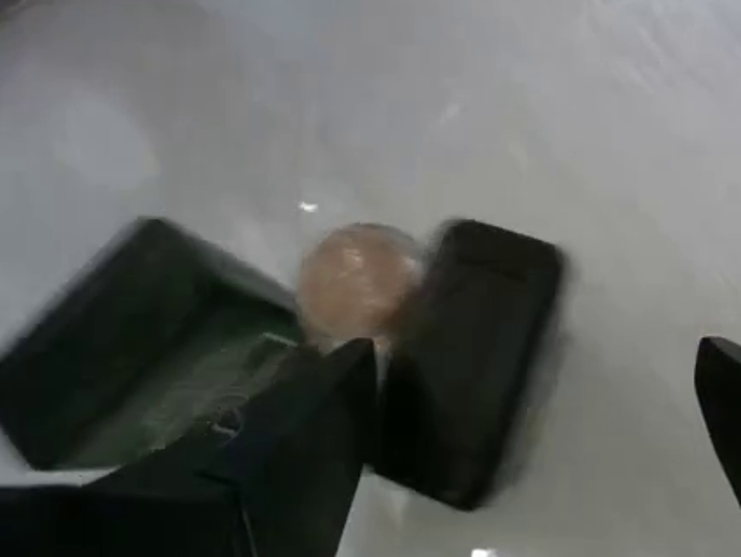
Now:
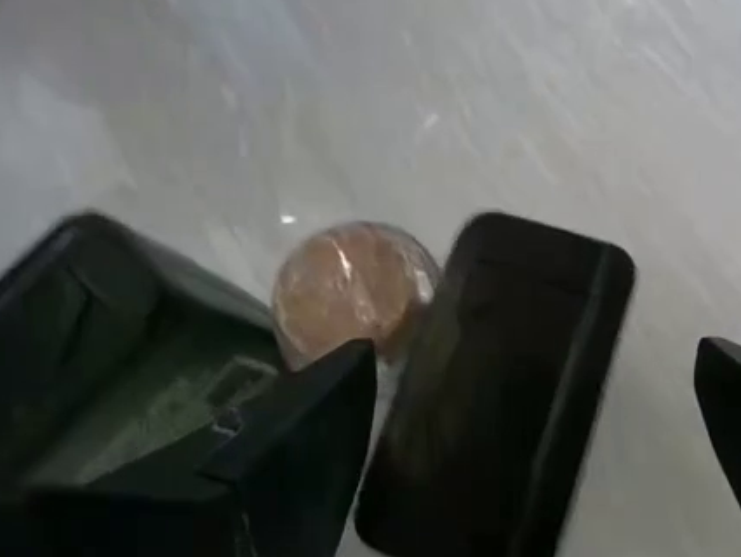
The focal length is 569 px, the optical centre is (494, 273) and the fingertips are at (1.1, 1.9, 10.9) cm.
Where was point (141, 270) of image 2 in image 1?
[196, 265]
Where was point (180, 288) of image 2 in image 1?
[224, 279]
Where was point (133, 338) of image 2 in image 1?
[187, 315]
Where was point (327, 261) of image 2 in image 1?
[339, 254]
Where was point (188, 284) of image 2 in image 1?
[230, 276]
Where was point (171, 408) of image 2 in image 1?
[211, 372]
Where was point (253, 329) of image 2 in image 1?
[279, 309]
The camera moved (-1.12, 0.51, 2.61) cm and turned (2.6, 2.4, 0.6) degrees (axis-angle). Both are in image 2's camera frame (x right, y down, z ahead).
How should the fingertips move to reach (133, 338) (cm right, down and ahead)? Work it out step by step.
Same point in image 1: (187, 315)
Lens distortion: small, but the shift is too small to rely on once the turn is undone
Depth ≈ 10.4 cm
Right of the camera = (x - centre x) × depth / focal length = (133 - 494) × 10.4 / 569 = -6.6 cm
Down from the camera = (y - centre y) × depth / focal length = (338 - 273) × 10.4 / 569 = 1.2 cm
From the fingertips = (right, down, depth) - fingertips = (-6.6, 1.2, 10.4) - (1.1, 1.9, 10.9) = (-7.7, -0.7, -0.5) cm
Between the fingers? no
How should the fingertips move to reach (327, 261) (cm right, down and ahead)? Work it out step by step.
Same point in image 1: (339, 254)
Lens distortion: small
Without the rotation = (339, 254) rotated by (-2.6, -2.4, -0.6) degrees = (313, 282)
Disparity in y = 282 - 261 = 21 px
Pixels from centre = 282 - 273 = 9 px
Depth = (focal length × move down - pixels from centre × move ahead) / disparity = (569 × 0.51 - 9 × 2.61) / 21 = (290.19 - 23.49) / 21 = 266.7 / 21 = 12.7 cm
Right of the camera = (x - centre x) × depth / focal length = (327 - 494) × 12.7 / 569 = -3.7 cm
Down from the camera = (y - centre y) × depth / focal length = (261 - 273) × 12.7 / 569 = -0.3 cm
From the fingertips = (right, down, depth) - fingertips = (-3.7, -0.3, 12.7) - (1.1, 1.9, 10.9) = (-4.8, -2.2, 1.8) cm
Between the fingers? no
